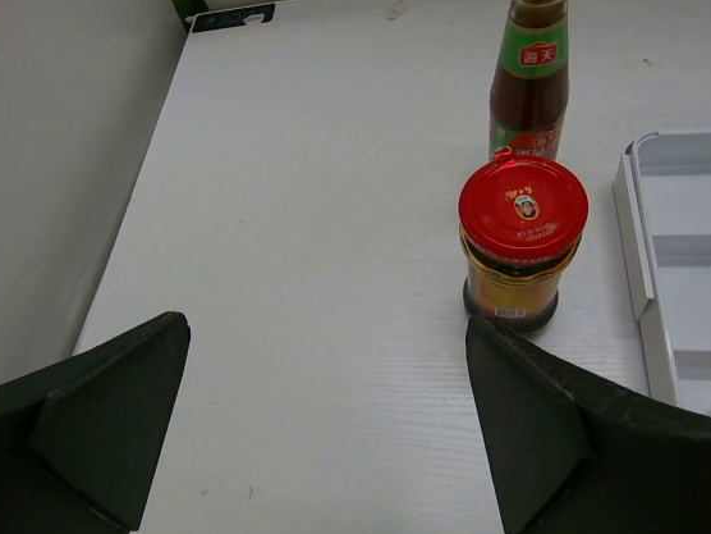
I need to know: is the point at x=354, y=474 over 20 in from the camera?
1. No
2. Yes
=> 1
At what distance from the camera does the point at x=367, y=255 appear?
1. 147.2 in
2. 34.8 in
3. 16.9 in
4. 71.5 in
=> 3
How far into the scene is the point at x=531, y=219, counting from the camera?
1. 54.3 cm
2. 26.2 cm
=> 2
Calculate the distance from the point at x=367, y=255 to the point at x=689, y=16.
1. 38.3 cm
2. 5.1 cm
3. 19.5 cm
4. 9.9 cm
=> 1
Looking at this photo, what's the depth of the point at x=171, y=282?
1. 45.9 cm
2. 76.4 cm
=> 1
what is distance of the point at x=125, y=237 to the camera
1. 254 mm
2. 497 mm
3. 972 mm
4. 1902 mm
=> 2
